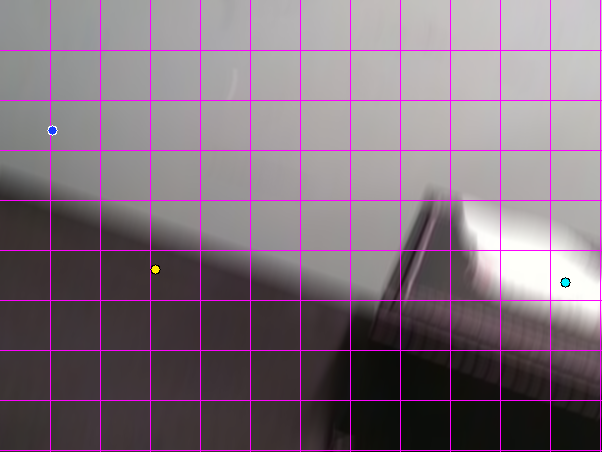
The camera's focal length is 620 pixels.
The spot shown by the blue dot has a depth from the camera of 758mm.
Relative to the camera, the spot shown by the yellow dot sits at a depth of 402mm.
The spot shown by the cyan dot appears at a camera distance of 277mm.
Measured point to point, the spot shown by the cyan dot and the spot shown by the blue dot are 655mm apart.
